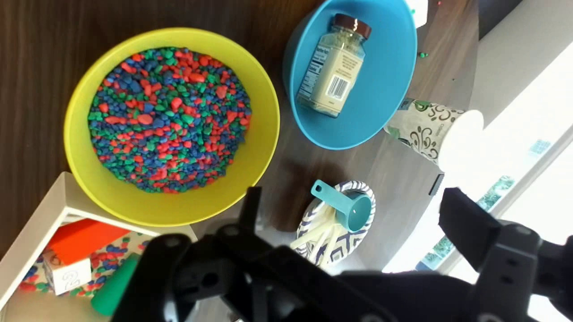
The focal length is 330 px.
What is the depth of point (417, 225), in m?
0.730
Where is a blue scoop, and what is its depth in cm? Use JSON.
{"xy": [352, 204], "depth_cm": 47.9}
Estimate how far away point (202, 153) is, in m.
0.306
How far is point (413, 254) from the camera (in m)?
1.174
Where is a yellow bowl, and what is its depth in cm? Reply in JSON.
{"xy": [152, 209], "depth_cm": 30.3}
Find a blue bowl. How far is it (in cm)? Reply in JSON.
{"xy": [337, 133], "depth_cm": 39.7}
